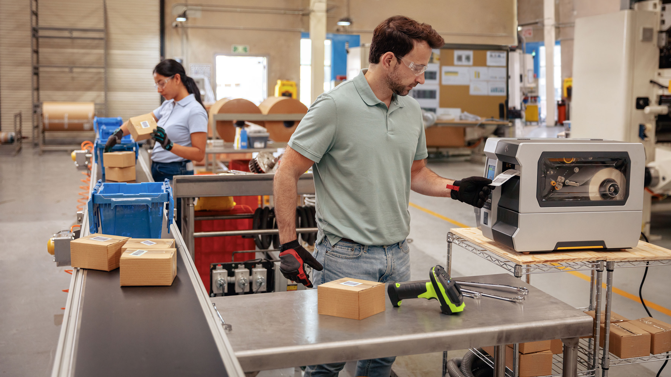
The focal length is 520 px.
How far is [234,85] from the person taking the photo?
43.2 ft

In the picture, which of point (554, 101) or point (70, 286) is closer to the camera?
point (70, 286)

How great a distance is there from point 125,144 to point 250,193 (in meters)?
1.00

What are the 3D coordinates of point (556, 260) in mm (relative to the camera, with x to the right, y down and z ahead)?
(841, 274, 1978)

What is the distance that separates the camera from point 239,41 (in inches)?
509

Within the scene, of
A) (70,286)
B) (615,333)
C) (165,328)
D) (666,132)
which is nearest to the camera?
(165,328)

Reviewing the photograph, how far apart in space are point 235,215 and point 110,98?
10.3 metres

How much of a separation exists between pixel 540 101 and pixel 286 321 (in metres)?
12.0

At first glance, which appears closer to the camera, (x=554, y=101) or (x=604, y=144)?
(x=604, y=144)

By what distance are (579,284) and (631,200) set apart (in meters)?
2.20

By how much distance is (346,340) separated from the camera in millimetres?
1314

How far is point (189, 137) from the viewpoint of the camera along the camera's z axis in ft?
11.2

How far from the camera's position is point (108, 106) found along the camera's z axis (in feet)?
40.7

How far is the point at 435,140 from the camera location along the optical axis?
11.3m

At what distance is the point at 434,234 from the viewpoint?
18.2 feet

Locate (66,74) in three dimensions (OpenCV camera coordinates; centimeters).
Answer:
(-627, -268, 1212)

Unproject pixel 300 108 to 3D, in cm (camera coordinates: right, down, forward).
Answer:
(-41, -94, 609)

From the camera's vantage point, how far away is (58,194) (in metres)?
6.90

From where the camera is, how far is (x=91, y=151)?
428 centimetres

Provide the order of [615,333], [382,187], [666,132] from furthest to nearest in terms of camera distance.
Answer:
[666,132]
[615,333]
[382,187]

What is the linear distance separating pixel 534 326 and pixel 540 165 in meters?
0.73

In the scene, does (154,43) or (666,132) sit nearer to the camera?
(666,132)

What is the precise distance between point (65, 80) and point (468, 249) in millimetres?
12296
